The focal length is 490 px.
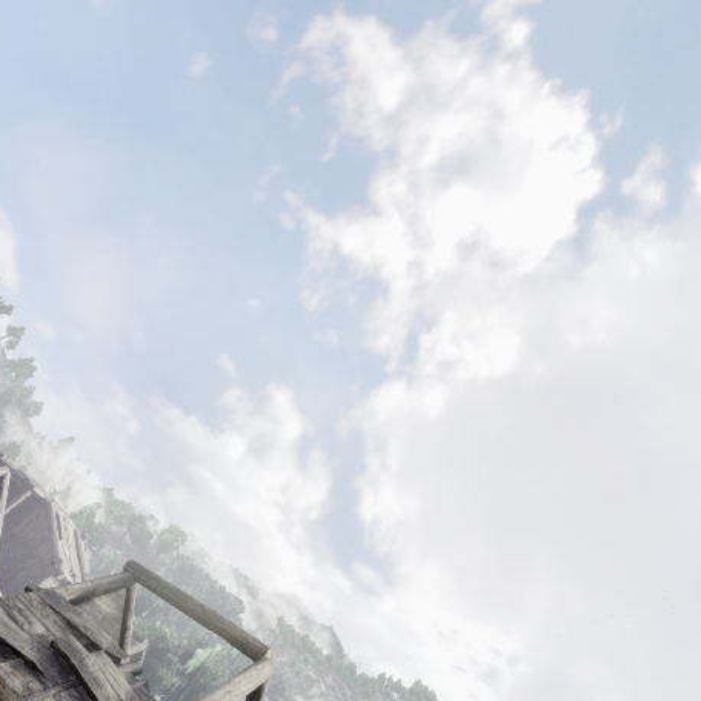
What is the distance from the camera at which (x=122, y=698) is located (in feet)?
29.8

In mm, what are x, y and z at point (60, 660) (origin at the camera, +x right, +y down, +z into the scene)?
(-5550, 5945, 9366)

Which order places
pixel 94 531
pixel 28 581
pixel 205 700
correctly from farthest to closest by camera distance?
pixel 94 531 > pixel 28 581 > pixel 205 700

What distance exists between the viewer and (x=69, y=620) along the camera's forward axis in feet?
34.3

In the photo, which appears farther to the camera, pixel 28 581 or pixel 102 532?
pixel 102 532

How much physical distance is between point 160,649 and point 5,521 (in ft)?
50.1

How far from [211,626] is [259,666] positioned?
73.4 inches

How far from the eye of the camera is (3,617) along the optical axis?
9.41m

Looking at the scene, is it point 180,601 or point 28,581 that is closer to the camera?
point 180,601

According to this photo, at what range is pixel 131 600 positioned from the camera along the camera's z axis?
1399 centimetres

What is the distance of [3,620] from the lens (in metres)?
9.35

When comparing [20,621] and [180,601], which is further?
[180,601]

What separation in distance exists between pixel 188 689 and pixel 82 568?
13.4 metres

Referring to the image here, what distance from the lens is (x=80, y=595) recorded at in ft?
39.5

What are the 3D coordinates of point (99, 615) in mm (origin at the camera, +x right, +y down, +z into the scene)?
(-6759, 7149, 13155)

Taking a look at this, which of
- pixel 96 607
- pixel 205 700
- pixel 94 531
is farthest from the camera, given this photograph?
pixel 94 531

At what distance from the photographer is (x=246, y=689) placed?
1076cm

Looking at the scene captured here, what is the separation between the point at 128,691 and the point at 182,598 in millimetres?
3826

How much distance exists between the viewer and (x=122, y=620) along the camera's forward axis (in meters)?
14.1

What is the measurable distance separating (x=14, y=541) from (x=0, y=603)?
103 feet

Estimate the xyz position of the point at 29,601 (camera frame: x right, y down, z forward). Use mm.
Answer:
(-6892, 5422, 10541)

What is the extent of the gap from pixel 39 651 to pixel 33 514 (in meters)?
33.6

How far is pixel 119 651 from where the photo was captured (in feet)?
33.7
